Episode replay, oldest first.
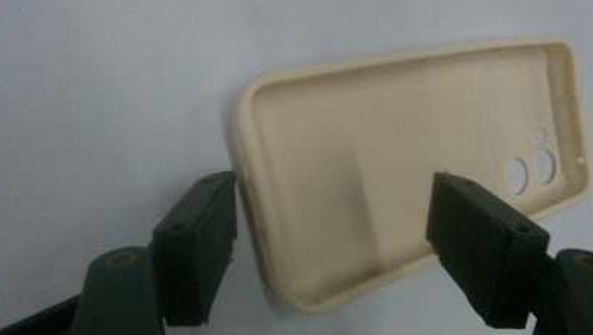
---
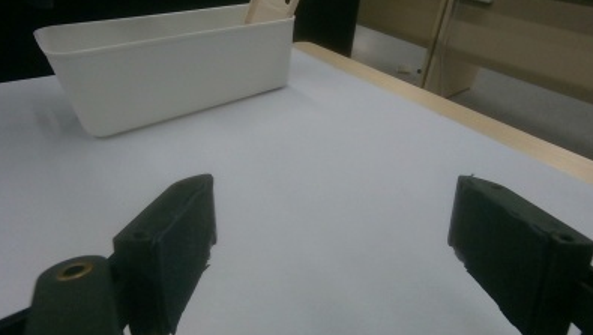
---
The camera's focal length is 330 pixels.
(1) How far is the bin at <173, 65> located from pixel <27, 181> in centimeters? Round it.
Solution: That's roughly 17 cm.
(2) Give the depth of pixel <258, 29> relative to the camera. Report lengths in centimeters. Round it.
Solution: I'd say 39 cm.
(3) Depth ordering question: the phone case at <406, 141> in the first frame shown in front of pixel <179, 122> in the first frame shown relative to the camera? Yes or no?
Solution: no
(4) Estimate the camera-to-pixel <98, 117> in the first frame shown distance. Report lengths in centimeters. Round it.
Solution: Depth: 10 cm.
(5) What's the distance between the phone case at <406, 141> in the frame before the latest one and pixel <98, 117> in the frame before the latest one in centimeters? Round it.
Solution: Somewhere around 11 cm.
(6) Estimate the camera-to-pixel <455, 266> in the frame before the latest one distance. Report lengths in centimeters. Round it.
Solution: 8 cm.
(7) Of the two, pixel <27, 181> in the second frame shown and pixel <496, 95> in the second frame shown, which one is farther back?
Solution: Pixel <496, 95> in the second frame shown is the more distant one.
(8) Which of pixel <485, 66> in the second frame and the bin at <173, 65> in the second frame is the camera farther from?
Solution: That would be pixel <485, 66> in the second frame.
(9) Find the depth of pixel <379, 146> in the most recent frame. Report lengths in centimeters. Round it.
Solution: Close to 36 cm.
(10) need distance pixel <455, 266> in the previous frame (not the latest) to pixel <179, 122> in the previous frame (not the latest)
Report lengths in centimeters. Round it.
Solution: 9 cm
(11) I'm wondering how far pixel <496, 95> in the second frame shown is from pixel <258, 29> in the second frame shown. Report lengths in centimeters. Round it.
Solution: 230 cm
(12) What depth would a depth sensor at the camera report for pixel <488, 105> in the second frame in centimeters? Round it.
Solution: The depth is 206 cm.
